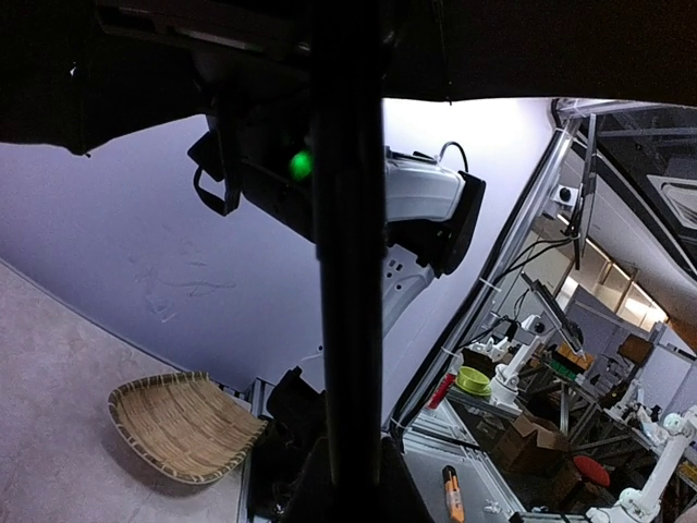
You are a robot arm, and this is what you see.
Depth of the spot at x=289, y=255 from the viewer? Give it in cm. No need to be exact. Just the number.

64

Can you estimate how far the woven bamboo tray seen at x=180, y=426 is from the spot at x=557, y=319? Give it in cm. No need to be exact. Just the number. Answer "not visible" if you can't see it.

61

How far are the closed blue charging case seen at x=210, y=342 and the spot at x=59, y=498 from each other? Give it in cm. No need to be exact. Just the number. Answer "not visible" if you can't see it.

not visible

Roughly how far is the spot at x=472, y=107 from the spot at x=89, y=453 in the actual scene? Give it in cm. No need to be exact. Just the number.

75

